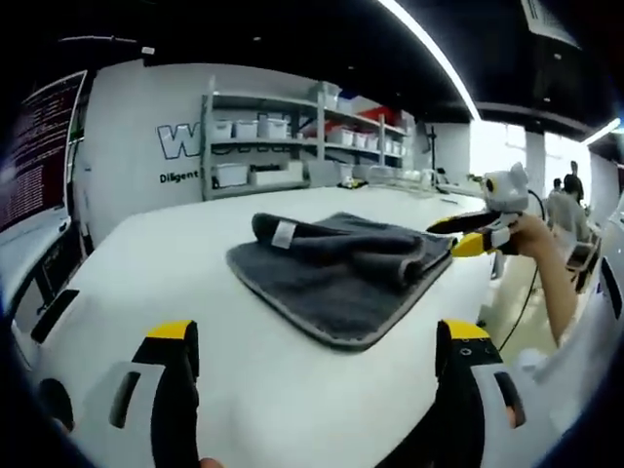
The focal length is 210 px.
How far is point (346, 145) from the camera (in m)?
3.073
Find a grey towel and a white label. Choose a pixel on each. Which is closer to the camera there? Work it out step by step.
Grey towel: pixel (331, 278), depth ≈ 28.2 cm
White label: pixel (283, 234), depth ≈ 36.9 cm
Comparison: 28.2 < 36.9
Closer: grey towel
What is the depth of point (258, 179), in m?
2.466
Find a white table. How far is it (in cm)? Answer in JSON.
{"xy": [146, 274], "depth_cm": 27.2}
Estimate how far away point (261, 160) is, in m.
2.863
